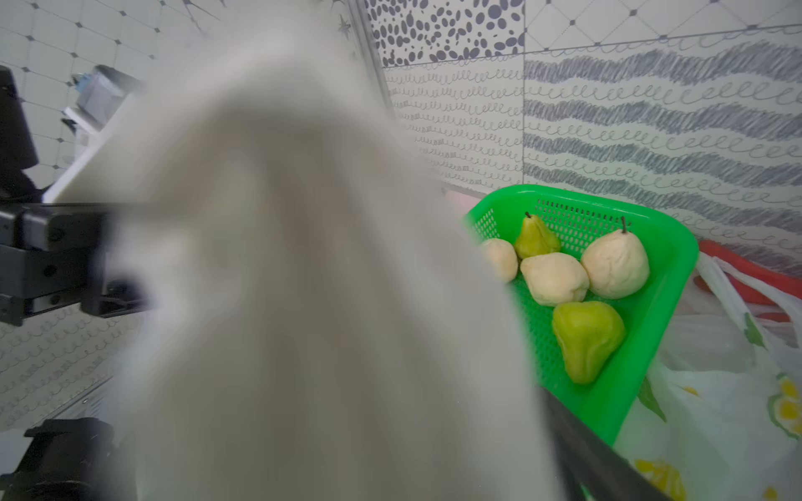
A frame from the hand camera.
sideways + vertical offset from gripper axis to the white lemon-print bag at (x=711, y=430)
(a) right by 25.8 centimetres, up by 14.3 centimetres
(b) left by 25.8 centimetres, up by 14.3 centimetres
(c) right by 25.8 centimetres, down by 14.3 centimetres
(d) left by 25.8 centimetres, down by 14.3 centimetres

(c) right by 25.8 centimetres, down by 14.3 centimetres

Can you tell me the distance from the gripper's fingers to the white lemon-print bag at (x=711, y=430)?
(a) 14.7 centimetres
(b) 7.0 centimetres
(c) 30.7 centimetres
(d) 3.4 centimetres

(c) 30.7 centimetres

